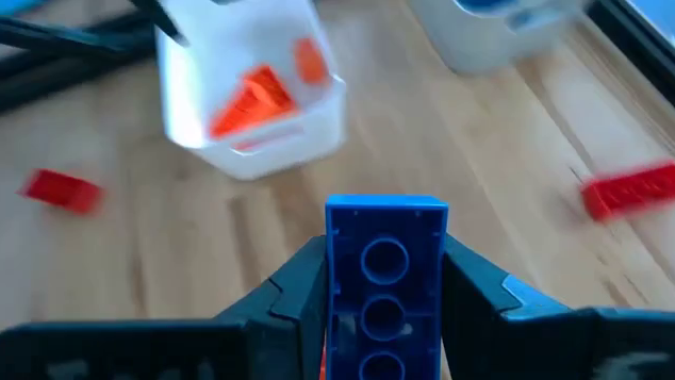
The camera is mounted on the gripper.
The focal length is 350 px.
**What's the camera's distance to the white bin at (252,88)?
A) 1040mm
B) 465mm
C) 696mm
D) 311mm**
D

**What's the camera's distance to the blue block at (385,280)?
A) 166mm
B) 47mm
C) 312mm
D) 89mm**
D

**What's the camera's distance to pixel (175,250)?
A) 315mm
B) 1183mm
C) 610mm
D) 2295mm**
A

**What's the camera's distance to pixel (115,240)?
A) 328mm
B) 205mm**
A

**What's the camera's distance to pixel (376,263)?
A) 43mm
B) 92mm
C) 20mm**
B

